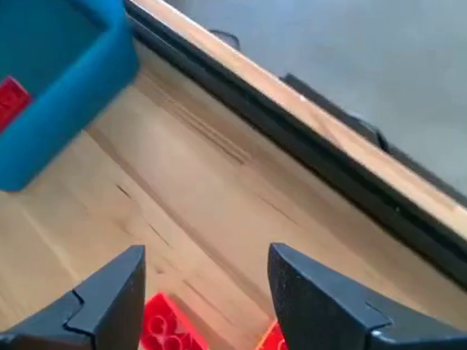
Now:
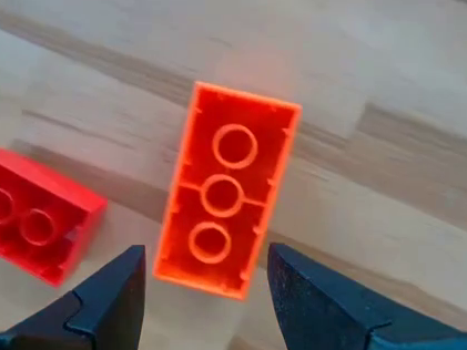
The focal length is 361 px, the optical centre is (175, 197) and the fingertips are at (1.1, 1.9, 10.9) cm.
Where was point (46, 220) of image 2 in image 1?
[177, 343]
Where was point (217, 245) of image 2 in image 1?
out of view
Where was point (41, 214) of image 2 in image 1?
[177, 339]
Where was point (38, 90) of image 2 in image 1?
[193, 272]
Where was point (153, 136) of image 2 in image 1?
[244, 323]
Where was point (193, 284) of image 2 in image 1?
out of view
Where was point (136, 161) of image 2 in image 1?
[232, 333]
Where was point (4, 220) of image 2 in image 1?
[158, 335]
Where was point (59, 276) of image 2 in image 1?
out of view
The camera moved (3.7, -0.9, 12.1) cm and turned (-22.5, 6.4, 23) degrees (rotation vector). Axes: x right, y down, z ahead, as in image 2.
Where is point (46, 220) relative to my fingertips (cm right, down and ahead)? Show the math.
Match in image 1: (177, 343)
Lens distortion: small
Corrected for the turn = (177, 343) rotated by (22.5, -6.4, -23) degrees = (164, 194)
Disparity in x = 164 - 46 = 118 px
Pixels from centre = 164 - 175 = -11 px
Depth = (focal length * move right - pixels from centre * move ahead) / disparity = (361 * 3.7 - (-11) * 12.1) / 118 = (1335.7 - (-133.1)) / 118 = 1468.8 / 118 = 12.4 cm
Right of the camera = (x - centre x) * depth / focal length = (46 - 175) * 12.4 / 361 = -4.4 cm
Down from the camera = (y - centre y) * depth / focal length = (220 - 197) * 12.4 / 361 = 0.8 cm
From the fingertips = (right, down, depth) - fingertips = (-4.4, 0.8, 12.4) - (1.1, 1.9, 10.9) = (-5.5, -1.1, 1.5) cm
Would closing now pinch that exact spot? no
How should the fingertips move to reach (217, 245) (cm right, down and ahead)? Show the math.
Match in image 1: out of view, so can't triangulate
Estimated depth: about 11.7 cm
Right of the camera = (x - centre x) * depth / focal length = (217 - 175) * 11.7 / 361 = 1.4 cm
Down from the camera = (y - centre y) * depth / focal length = (245 - 197) * 11.7 / 361 = 1.6 cm
From the fingertips = (right, down, depth) - fingertips = (1.4, 1.6, 11.7) - (1.1, 1.9, 10.9) = (0.3, -0.3, 0.8) cm
Would closing now pinch that exact spot? maybe
